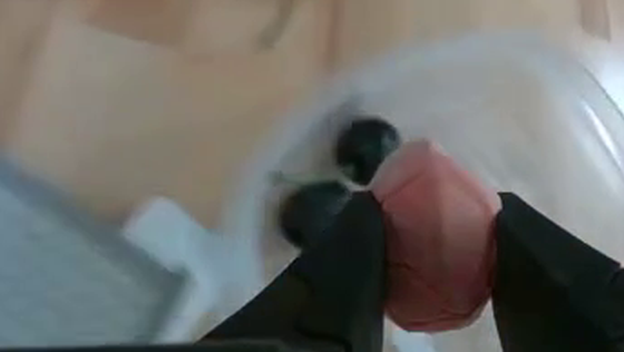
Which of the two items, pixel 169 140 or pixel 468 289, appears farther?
pixel 169 140

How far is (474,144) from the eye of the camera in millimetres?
252

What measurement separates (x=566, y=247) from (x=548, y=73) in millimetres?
230

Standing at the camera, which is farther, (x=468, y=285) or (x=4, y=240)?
(x=4, y=240)

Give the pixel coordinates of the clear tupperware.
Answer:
[614,182]

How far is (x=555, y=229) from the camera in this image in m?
0.09

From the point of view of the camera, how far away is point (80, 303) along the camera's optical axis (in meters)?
0.18

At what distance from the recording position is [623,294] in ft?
0.21

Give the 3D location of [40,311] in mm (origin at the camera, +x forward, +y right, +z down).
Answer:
(180, -75, 37)

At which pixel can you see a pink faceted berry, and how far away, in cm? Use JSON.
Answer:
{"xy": [432, 234], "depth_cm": 9.2}

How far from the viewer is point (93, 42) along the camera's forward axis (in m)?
0.21

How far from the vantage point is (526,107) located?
27.1 centimetres

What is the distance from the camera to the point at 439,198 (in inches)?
3.67

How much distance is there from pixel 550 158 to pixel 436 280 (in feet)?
0.65

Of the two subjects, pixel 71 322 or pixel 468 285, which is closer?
pixel 468 285

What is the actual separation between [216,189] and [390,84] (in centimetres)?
8.6

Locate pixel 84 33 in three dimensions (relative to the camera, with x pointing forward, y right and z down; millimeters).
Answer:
(209, -77, -49)

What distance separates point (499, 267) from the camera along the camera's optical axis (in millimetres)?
92

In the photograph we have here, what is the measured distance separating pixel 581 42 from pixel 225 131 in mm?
202
